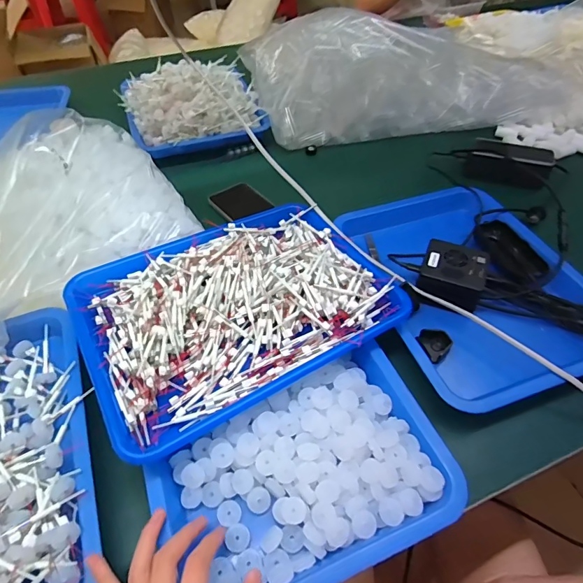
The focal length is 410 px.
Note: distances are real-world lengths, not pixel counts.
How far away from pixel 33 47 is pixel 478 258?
2.519 metres

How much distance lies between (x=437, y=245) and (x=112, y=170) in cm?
43.8

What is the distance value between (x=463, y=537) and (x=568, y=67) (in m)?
0.888

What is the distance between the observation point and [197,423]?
38.3cm

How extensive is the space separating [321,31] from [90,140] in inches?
19.91

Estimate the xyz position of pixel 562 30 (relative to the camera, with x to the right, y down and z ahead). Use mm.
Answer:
(699, -673, 1047)

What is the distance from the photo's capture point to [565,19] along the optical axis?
41.80 inches

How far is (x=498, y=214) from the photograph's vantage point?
1.998 feet

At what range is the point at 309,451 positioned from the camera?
37.7 centimetres

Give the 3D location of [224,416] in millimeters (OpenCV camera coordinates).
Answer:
(-64, 119, 389)

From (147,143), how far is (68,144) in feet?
0.775

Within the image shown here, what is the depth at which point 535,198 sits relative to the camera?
64.8cm

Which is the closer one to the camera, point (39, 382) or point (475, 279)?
point (39, 382)

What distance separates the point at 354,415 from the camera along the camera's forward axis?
40.1 centimetres

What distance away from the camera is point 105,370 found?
398mm

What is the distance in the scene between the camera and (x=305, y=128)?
75.4cm

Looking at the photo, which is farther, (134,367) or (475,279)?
(475,279)

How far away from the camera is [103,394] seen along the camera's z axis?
37.7 centimetres

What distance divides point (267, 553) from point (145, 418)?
16.0 cm

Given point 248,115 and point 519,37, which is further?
point 519,37

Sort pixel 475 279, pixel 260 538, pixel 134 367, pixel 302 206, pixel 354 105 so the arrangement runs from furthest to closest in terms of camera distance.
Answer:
pixel 354 105
pixel 302 206
pixel 475 279
pixel 134 367
pixel 260 538

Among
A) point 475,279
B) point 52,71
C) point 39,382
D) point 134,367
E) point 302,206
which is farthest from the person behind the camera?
point 52,71

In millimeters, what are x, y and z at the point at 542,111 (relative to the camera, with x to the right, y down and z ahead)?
(505, -363, 818)
